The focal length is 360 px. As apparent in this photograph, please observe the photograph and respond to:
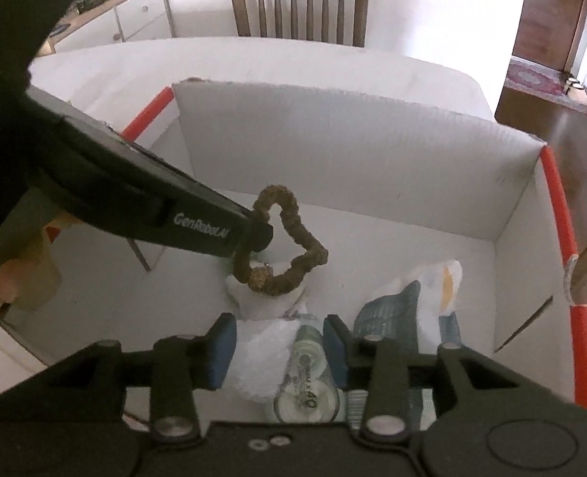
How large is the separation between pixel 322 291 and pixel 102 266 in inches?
6.03

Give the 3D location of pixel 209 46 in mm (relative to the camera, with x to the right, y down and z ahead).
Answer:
(-143, -333, 546)

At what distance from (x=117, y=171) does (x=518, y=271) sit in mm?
236

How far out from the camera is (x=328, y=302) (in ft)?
0.81

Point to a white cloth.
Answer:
(260, 373)

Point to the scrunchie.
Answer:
(289, 248)

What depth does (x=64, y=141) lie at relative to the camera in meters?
0.08

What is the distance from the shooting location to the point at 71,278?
0.18 m

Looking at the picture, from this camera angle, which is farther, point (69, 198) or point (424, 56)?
point (424, 56)

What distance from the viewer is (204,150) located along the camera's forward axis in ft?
0.95

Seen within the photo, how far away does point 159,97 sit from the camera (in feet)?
0.78

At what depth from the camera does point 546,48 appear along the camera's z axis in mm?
1997

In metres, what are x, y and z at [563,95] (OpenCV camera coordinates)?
(1.938, -1.015, 1.873)

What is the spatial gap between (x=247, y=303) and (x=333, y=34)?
3.664ft

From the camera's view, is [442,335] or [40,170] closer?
[40,170]

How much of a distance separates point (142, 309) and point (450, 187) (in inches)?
9.72

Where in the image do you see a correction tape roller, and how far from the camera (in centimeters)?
(306,388), 19.6 centimeters

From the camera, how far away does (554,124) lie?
5.562ft

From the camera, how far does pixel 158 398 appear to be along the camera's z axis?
0.210 ft

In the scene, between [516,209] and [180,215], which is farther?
[516,209]
